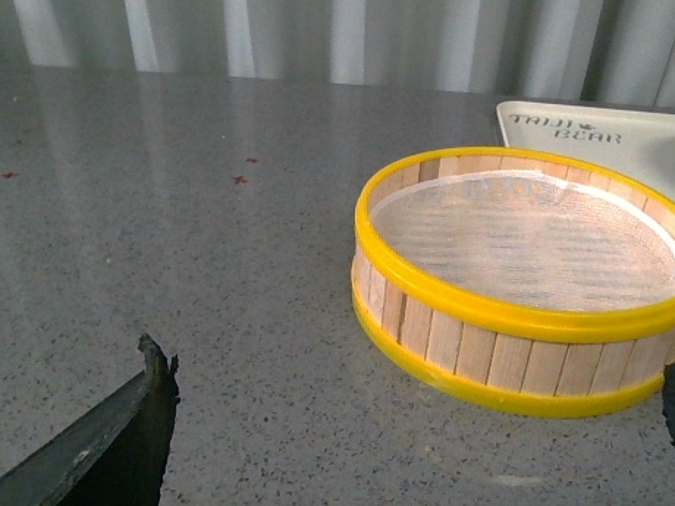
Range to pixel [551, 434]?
29.6 cm or so.
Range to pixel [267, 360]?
34.0 cm or so.
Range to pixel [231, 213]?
48.8 cm or so.
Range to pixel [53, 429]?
29.5 cm or so.
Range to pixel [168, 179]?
54.0 cm or so.
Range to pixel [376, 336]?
34.7 cm or so.
